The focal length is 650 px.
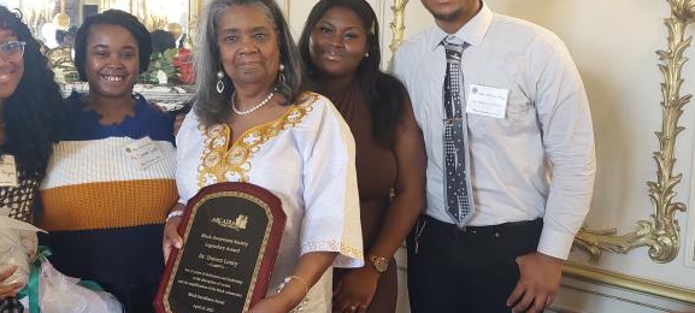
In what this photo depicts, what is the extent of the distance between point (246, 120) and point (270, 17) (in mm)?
276

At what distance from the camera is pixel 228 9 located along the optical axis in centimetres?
164

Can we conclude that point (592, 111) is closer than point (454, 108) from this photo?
No

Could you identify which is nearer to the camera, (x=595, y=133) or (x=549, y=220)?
(x=549, y=220)

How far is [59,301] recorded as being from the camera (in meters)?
1.67

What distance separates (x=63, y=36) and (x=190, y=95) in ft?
2.57

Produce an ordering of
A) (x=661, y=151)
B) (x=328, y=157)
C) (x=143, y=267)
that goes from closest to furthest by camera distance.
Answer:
(x=328, y=157) → (x=143, y=267) → (x=661, y=151)

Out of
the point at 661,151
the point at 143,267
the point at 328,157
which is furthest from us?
the point at 661,151

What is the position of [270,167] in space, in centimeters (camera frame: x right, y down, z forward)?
(-19, 3, 159)

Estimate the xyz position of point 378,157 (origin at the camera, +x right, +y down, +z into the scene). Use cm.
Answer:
(9, 0, 200)

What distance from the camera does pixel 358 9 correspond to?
79.6 inches

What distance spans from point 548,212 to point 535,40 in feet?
1.65

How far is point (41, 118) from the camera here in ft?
5.85

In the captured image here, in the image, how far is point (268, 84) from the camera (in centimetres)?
169

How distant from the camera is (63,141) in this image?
73.4 inches

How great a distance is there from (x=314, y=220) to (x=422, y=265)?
67cm

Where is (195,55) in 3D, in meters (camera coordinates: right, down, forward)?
(-0.42, -0.28, 1.77)

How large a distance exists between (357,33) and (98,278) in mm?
1070

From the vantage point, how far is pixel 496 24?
6.58ft

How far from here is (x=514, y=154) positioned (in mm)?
1993

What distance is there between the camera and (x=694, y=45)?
2250 millimetres

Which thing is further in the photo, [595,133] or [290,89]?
[595,133]

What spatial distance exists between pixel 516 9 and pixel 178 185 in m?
1.55
